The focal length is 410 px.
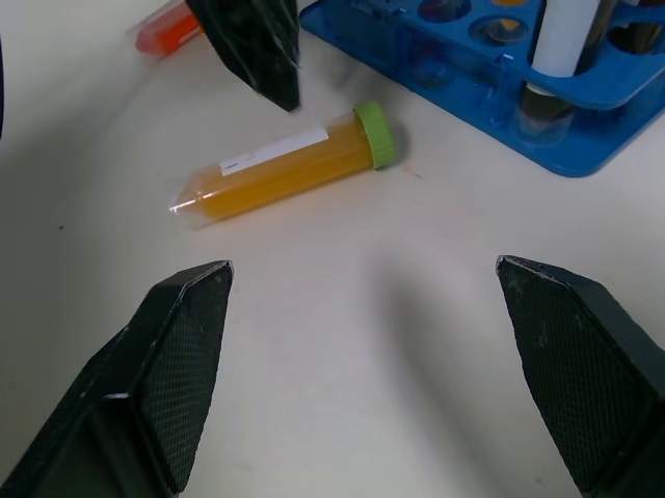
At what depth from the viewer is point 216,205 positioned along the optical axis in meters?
0.214

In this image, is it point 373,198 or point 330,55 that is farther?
point 330,55

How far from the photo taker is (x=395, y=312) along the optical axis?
183 mm

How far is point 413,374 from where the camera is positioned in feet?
0.548

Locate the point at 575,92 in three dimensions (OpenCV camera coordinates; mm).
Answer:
(111, -69, 182)

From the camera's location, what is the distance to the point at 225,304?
0.315ft

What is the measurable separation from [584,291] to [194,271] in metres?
0.075

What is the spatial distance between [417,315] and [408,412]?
0.133ft

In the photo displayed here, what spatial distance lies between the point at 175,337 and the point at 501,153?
21.0 centimetres

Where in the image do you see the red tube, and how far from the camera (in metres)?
[165, 29], 0.316 metres

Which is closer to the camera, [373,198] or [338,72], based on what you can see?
[373,198]

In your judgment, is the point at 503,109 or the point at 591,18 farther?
the point at 503,109

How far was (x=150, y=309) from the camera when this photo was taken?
0.070 m

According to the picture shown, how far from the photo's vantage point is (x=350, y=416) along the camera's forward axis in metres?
0.163

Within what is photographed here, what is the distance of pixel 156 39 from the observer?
31.4 cm

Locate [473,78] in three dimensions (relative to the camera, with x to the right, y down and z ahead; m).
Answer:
(0.087, -0.100, 0.242)

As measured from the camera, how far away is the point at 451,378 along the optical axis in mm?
163

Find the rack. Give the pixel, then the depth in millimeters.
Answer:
[499, 93], 212 millimeters

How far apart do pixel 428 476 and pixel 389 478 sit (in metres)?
0.014
